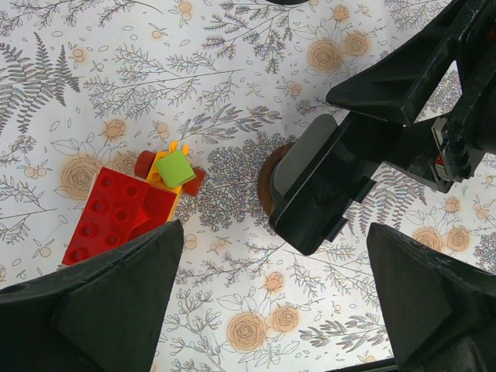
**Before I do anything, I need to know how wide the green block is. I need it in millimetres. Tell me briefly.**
The physical width of the green block comes out to 25 mm.

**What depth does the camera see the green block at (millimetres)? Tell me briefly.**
From the lens, the green block is about 279 mm away.

